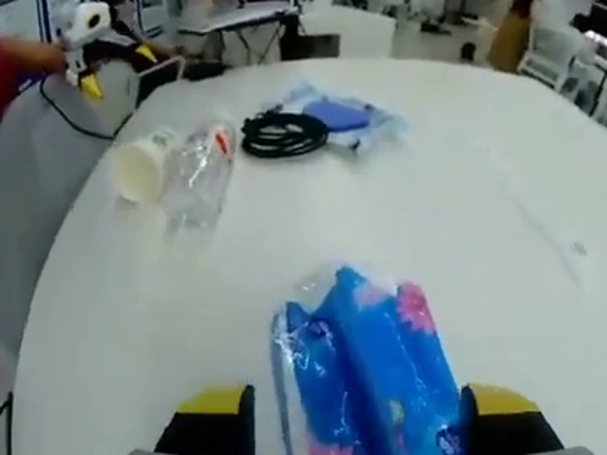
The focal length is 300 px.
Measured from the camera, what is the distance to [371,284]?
7.23 inches

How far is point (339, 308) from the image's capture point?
176 millimetres

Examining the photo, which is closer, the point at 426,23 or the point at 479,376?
the point at 479,376

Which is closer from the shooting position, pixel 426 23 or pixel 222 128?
pixel 222 128

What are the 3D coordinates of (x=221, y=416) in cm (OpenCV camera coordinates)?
(-2.8, 5.8, 8.0)

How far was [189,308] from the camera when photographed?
22.1 centimetres

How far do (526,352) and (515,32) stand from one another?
3162mm

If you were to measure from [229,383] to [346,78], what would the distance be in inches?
23.73

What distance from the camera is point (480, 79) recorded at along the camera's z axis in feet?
2.123

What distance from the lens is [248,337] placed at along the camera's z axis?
20.1cm

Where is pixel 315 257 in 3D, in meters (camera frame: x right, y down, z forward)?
(0.009, 0.024, 0.248)

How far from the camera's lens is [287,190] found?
1.029 feet

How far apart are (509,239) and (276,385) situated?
24.3cm

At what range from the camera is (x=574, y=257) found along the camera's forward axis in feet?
0.716

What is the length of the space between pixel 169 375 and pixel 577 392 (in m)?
0.299

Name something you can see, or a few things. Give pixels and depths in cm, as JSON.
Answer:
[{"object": "blue packet", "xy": [371, 401], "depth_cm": 13.4}]

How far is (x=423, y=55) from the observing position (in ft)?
12.407

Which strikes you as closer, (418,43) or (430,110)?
(430,110)
